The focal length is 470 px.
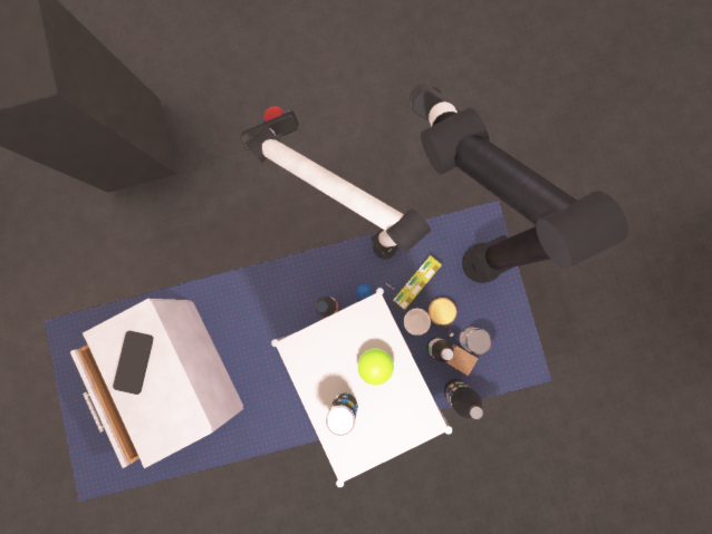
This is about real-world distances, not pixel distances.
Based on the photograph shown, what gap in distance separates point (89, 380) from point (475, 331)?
1061mm

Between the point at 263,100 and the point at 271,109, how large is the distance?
102.9 centimetres

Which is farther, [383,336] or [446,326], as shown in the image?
[446,326]

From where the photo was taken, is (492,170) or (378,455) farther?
(378,455)

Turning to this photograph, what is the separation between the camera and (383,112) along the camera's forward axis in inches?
89.78

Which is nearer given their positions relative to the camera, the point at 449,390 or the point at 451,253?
the point at 449,390

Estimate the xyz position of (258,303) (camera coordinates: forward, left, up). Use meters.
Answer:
(1.511, 0.311, -0.118)

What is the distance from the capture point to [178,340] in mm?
1271

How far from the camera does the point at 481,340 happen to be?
1362 mm

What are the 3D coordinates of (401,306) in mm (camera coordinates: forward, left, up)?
(1452, -139, -120)

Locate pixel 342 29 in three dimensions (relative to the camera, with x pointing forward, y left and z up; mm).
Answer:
(2326, 68, 1167)

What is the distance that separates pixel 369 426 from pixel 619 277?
169.6cm

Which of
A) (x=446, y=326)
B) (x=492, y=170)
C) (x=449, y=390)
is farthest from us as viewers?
(x=446, y=326)

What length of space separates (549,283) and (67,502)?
2436 mm

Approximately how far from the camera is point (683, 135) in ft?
7.24

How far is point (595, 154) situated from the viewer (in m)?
2.22

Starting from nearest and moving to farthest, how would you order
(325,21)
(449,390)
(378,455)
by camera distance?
(378,455)
(449,390)
(325,21)

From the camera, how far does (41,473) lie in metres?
2.20

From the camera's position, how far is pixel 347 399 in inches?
36.05

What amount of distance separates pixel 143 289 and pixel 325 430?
5.279 ft

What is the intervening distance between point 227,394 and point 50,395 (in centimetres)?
135.8

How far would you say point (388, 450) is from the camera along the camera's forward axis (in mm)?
968

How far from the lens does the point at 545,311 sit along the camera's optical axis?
2.17m
